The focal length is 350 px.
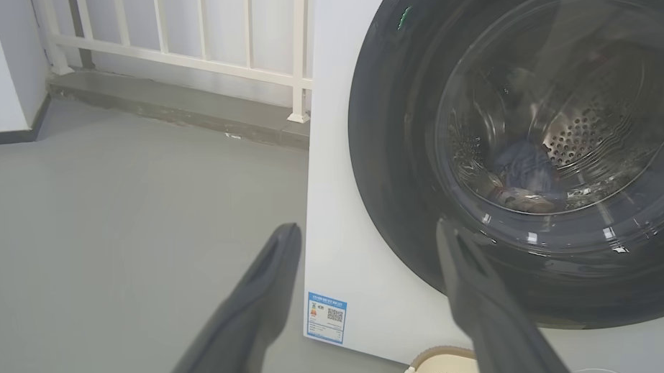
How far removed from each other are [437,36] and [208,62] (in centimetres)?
119.9

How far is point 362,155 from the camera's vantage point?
400 mm

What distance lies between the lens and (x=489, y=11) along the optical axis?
31.6 centimetres

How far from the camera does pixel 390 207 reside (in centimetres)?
41.6

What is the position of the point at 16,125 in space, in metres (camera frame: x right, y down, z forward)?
(-1.029, -0.200, 1.243)

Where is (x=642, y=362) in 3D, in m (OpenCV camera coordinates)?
(0.450, 0.258, 0.434)

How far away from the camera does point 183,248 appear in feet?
2.825

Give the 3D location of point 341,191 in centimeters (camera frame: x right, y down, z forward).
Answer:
(1.4, 0.7, 46.8)

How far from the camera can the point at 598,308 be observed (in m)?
0.378

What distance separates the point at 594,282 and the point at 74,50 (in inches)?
76.39

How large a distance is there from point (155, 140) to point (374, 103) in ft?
3.955

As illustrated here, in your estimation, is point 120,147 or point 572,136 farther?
point 120,147

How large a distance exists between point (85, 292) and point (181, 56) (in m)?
0.947

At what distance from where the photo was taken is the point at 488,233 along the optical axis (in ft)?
1.421

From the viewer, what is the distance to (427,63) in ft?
1.147

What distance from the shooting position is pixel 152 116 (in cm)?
147.2

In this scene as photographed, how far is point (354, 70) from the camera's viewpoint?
1.205ft

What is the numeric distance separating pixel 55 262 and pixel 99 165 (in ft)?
1.509

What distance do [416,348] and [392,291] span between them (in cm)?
12.8

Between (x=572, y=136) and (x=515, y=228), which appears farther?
(x=572, y=136)

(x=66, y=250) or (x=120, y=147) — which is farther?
(x=120, y=147)

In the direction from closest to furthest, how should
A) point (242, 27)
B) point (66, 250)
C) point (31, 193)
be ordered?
point (66, 250)
point (31, 193)
point (242, 27)

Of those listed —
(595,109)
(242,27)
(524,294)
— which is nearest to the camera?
(524,294)
